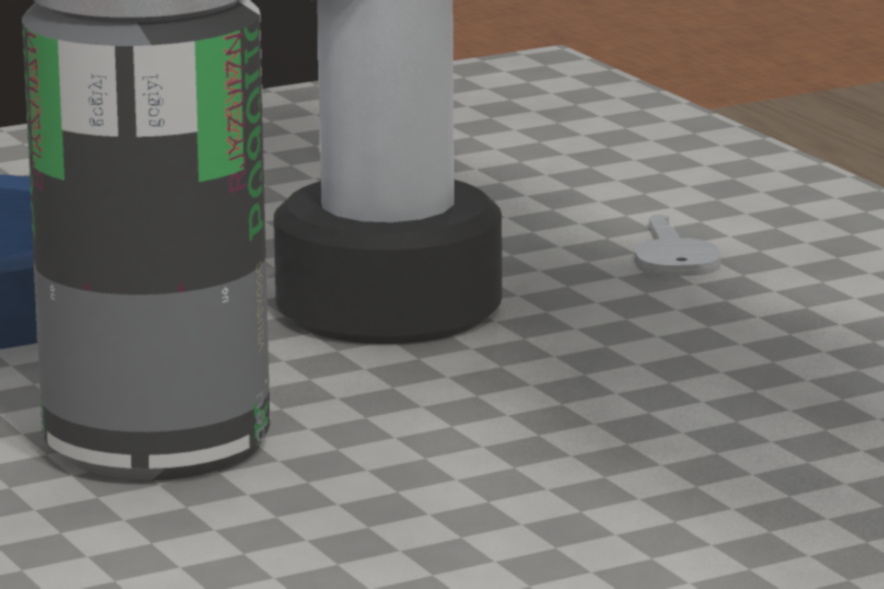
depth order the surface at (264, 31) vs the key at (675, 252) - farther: The surface at (264, 31).
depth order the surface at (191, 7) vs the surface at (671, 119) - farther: The surface at (671, 119).
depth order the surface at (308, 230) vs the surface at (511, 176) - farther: The surface at (511, 176).
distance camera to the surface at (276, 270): 106.4 cm.
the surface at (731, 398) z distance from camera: 100.2 cm.
